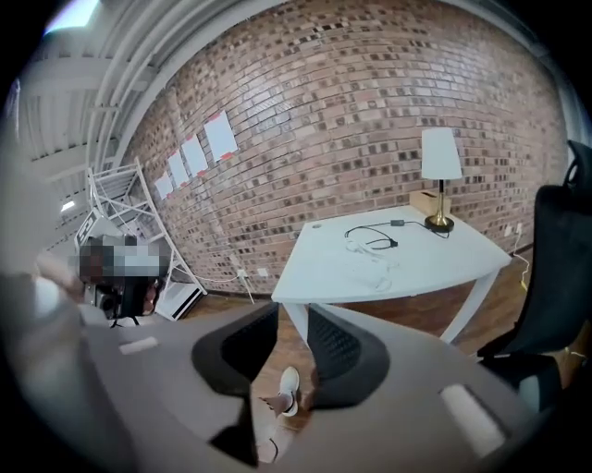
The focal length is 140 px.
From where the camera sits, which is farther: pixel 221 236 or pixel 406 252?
pixel 221 236

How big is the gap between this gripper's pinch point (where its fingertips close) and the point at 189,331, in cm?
7.2

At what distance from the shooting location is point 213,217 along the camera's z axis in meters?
1.092

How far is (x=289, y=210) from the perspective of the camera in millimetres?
910

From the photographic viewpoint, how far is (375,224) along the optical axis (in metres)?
0.614

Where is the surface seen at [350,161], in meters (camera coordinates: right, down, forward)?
(0.307, -0.403, 0.691)

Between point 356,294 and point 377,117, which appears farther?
point 377,117

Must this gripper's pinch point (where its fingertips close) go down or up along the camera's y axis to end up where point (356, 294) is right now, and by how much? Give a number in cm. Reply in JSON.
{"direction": "down", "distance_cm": 10.3}

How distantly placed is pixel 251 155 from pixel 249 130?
0.520ft

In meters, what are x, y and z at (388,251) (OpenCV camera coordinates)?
(0.321, 0.061, 0.427)

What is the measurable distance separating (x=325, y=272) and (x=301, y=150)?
26.31 inches

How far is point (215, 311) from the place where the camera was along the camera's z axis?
140.2 centimetres

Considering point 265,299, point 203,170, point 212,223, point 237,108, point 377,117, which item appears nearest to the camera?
point 377,117

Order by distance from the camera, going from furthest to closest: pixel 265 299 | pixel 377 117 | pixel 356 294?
1. pixel 265 299
2. pixel 377 117
3. pixel 356 294

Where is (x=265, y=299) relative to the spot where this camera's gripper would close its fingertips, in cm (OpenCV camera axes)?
(-30.7, 64.9, 128.8)

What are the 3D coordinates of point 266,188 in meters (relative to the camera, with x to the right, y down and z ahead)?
(-0.180, -0.295, 0.876)

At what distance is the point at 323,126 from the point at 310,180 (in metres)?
0.316

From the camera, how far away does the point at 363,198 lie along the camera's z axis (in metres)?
0.762

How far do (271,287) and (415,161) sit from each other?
58.61 inches

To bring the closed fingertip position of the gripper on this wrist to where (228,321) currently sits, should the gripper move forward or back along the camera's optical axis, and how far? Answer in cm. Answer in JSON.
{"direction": "back", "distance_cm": 3.8}

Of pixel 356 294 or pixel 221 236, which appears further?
pixel 221 236

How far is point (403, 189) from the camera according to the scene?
675 mm

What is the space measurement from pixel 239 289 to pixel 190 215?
94.4cm

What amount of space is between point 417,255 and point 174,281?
3028mm

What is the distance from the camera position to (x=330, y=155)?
703 millimetres

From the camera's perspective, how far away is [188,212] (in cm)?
114.5

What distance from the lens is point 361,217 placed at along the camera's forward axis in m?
0.741
